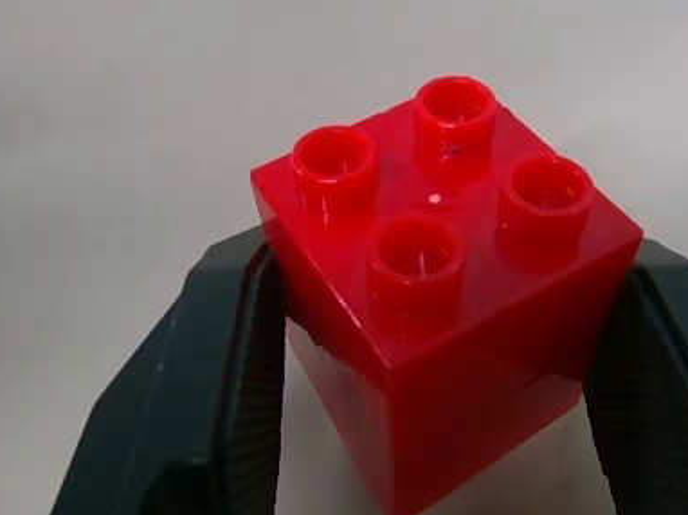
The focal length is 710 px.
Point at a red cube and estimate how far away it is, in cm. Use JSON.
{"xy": [456, 258], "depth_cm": 6.7}
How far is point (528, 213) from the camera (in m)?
0.070
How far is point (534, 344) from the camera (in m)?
0.077
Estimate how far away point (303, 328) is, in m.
0.091
